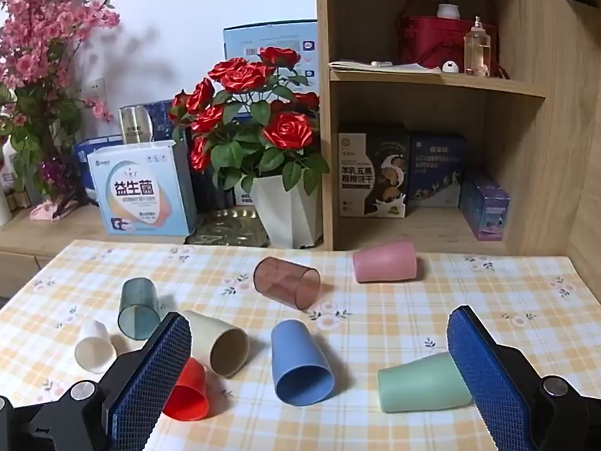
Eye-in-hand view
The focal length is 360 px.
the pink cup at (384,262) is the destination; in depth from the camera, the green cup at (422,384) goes farther
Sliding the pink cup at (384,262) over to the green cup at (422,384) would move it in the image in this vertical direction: down.
